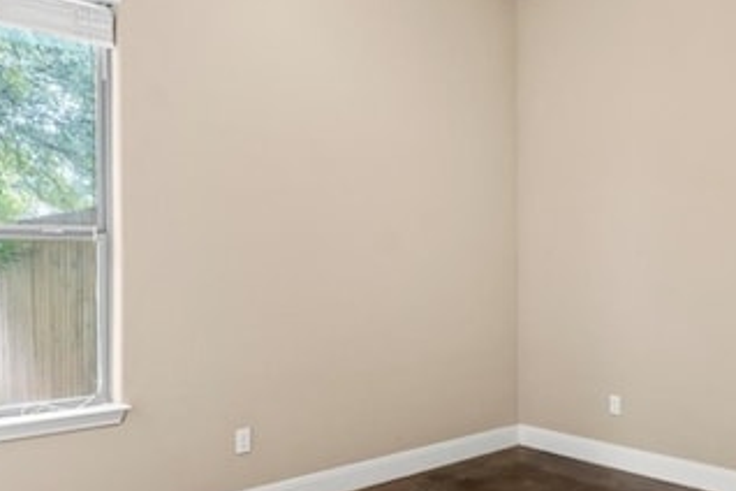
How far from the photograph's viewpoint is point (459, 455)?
4301 millimetres

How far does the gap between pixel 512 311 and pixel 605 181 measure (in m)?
1.11

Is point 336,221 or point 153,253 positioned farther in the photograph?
point 336,221

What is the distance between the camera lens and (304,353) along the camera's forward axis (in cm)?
371

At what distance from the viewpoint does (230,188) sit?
137 inches

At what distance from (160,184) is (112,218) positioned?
254 mm

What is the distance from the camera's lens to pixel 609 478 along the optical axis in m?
3.82

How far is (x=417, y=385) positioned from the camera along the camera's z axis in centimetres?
416

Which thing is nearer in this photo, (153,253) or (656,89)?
(153,253)

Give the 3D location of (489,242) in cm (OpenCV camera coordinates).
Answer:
(84, -2, 457)

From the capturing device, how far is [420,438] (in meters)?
4.15

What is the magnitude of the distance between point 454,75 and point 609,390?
2.23 meters

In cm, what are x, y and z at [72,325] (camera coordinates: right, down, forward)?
(-125, 35, 316)

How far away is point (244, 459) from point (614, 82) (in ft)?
9.94

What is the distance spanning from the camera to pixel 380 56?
13.3 feet

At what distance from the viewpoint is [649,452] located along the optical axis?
3.83 m

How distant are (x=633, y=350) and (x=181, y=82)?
287 centimetres

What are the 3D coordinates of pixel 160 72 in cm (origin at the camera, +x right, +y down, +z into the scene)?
(-91, -78, 330)

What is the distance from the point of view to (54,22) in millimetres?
3085

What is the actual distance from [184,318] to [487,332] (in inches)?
80.5
